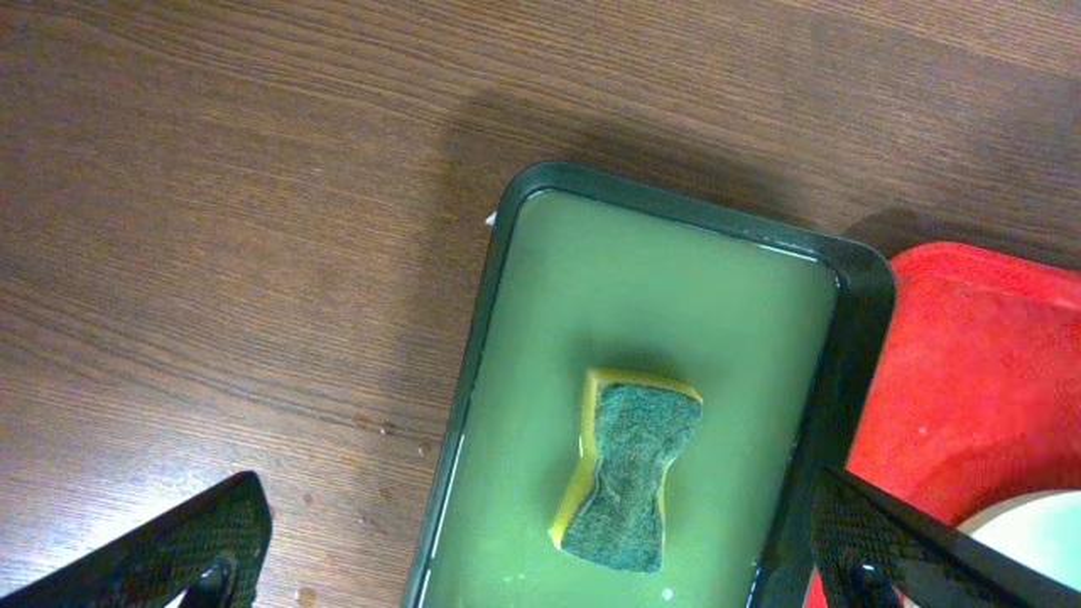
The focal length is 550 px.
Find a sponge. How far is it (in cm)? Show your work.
Pixel: (639, 407)
Opposite edges: (603, 565), (649, 376)
Span in the image = √((649 − 603)² + (565 − 376)²) = 195 px
Physical span ≈ 9.5 cm
Depth = focal length × physical span / span in the image = 550 × 9.5 / 195 = 26.8 cm
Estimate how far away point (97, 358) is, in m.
0.280
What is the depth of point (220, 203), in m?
0.277
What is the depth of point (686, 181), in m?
0.285
